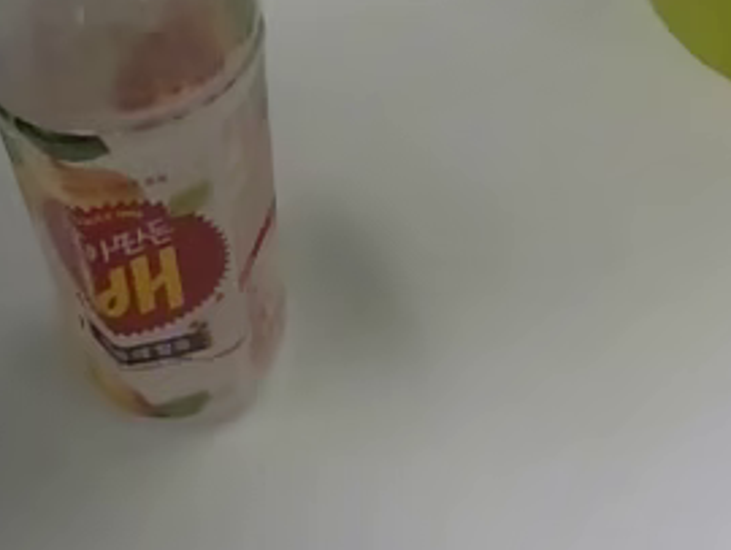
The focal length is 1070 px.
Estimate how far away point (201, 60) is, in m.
0.230
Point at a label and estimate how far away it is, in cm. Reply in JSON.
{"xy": [169, 266], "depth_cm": 27.5}
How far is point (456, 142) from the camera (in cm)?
42.1
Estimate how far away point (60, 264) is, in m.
0.280
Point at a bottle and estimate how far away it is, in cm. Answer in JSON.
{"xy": [115, 44], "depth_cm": 21.8}
